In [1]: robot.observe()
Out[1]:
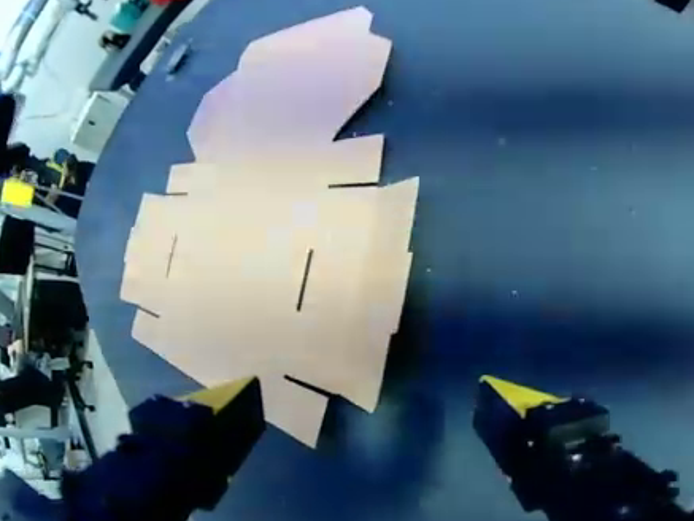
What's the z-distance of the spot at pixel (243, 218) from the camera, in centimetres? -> 28.2 centimetres
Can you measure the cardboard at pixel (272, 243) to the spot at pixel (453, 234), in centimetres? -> 13.9 centimetres
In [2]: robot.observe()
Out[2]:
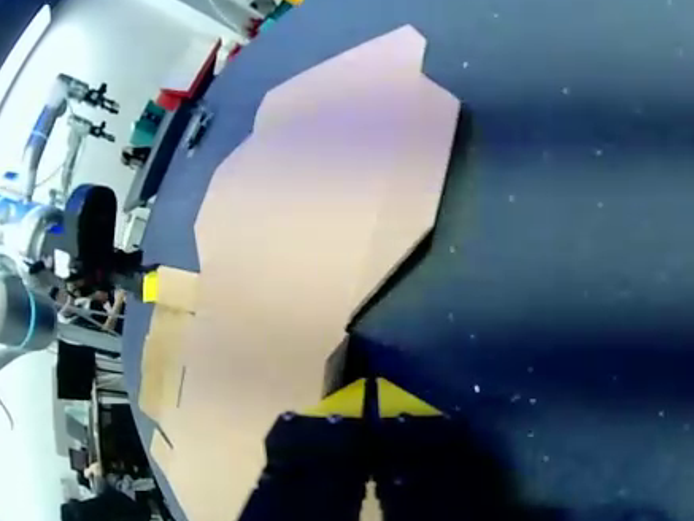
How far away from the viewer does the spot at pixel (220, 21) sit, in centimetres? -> 248.3 centimetres
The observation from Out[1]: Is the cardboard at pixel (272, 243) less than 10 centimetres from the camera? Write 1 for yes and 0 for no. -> 0
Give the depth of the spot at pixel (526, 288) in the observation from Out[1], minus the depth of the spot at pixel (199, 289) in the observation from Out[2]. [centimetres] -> -10.7 centimetres
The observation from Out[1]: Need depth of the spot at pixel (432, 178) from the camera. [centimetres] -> 20.8 centimetres
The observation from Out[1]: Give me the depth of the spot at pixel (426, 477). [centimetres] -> 16.6 centimetres
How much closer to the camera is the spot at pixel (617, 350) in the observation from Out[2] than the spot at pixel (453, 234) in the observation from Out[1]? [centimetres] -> 12.7 centimetres
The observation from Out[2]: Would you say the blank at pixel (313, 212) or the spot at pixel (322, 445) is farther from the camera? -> The blank at pixel (313, 212)
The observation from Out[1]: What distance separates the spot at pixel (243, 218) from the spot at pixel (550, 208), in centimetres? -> 23.9 centimetres
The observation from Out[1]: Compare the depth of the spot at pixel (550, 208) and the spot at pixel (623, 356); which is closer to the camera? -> The spot at pixel (623, 356)
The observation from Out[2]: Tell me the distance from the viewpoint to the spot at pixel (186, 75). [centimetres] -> 104.5 centimetres
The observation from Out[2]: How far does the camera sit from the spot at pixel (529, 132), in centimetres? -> 10.4 centimetres
